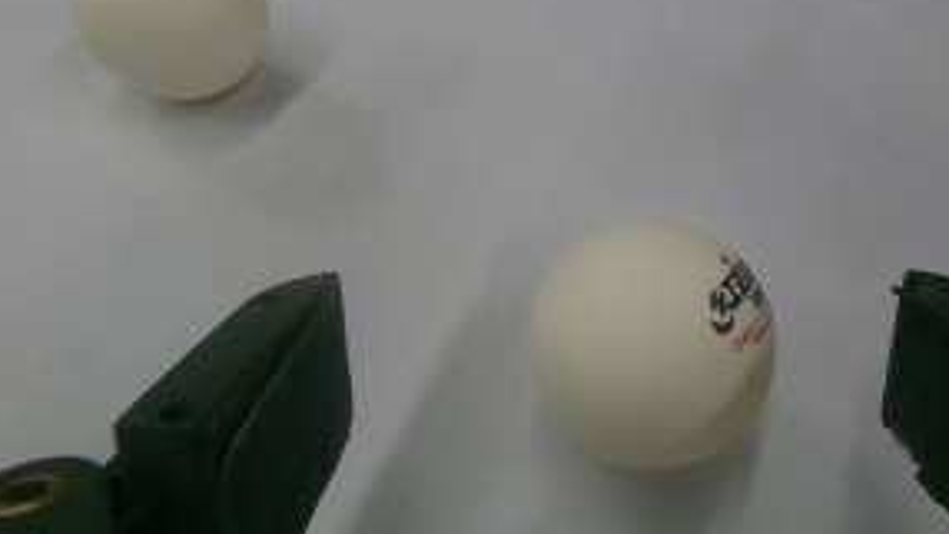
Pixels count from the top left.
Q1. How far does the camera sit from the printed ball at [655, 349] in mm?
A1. 100 millimeters

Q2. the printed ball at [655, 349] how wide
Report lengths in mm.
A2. 36 millimeters

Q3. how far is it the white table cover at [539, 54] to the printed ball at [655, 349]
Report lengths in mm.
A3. 119 millimeters

